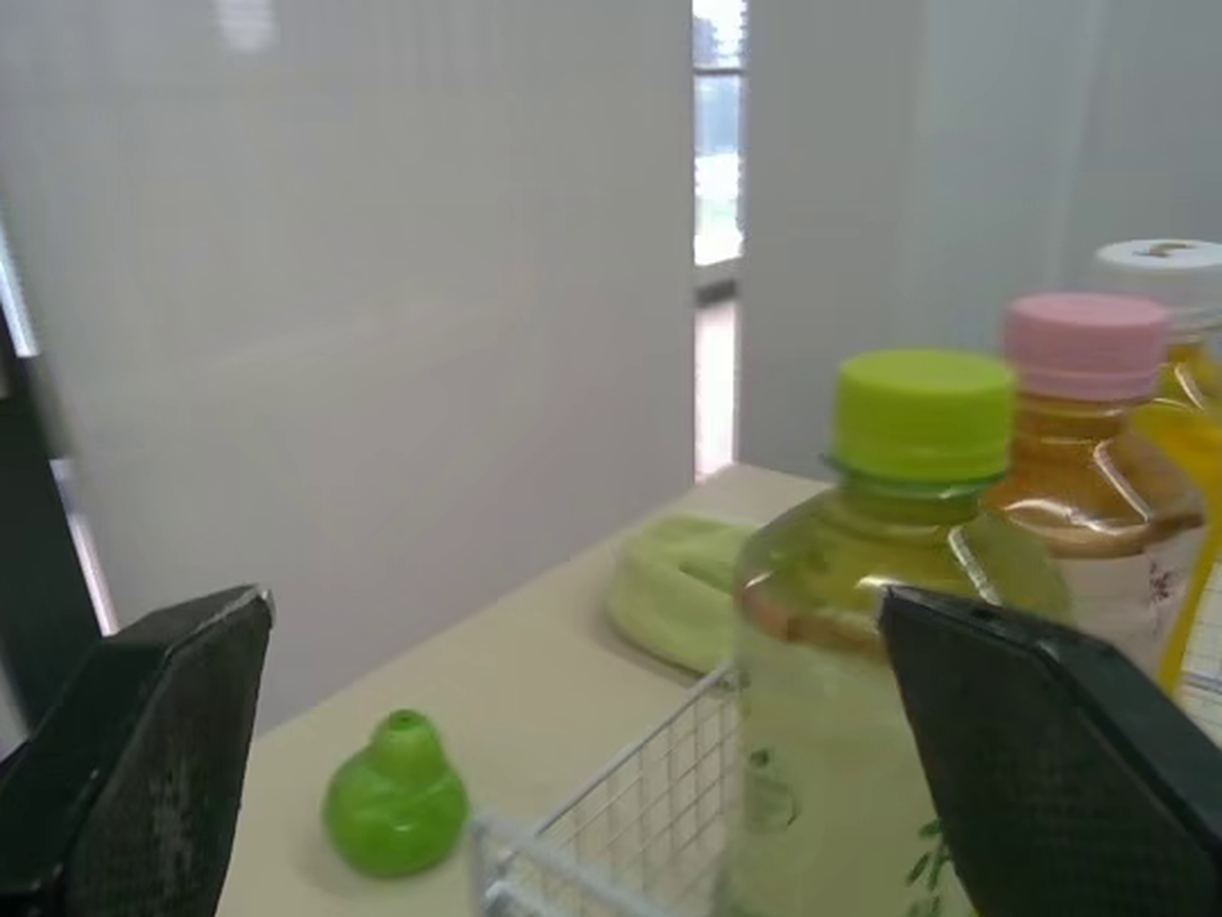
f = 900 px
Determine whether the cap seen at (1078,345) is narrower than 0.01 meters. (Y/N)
N
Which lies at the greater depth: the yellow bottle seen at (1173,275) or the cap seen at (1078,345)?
the yellow bottle
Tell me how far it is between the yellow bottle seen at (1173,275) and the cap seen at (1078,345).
0.065 meters
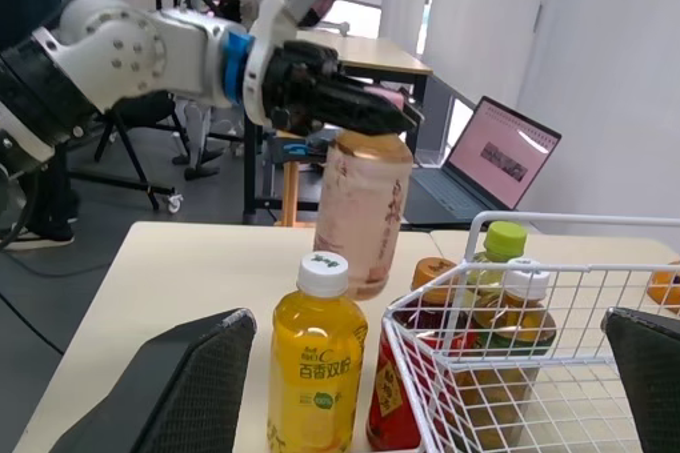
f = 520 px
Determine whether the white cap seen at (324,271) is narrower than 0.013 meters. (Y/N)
N
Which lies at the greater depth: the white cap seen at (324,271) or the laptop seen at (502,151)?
the laptop
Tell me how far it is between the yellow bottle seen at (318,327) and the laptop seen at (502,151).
0.914 meters
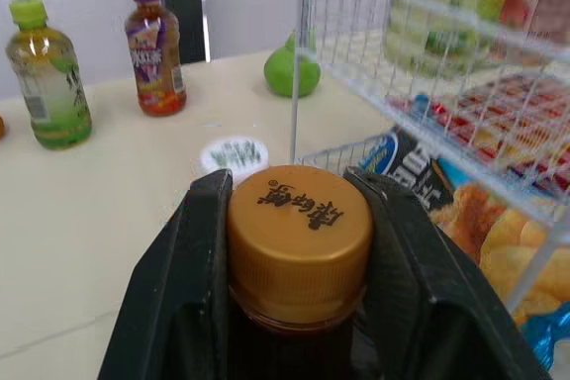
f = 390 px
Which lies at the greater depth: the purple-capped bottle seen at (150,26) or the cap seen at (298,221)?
the purple-capped bottle
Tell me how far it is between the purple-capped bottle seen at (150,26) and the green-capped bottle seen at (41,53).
0.115 meters
